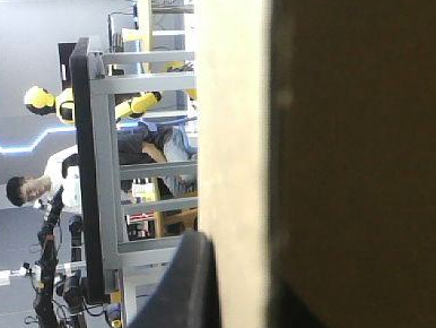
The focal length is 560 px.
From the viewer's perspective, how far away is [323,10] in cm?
6.8

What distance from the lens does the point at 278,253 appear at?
0.076 meters

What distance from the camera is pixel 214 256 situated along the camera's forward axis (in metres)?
0.104

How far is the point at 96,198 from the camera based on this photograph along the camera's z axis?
8.788 feet

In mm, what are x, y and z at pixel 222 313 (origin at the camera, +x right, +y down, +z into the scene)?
(1, 26, 100)

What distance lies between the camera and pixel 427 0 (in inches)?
2.66

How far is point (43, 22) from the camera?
16.020 ft

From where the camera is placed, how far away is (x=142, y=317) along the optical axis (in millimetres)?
85

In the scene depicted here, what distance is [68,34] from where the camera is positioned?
4.967 m

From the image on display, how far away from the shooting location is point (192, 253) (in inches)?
4.11
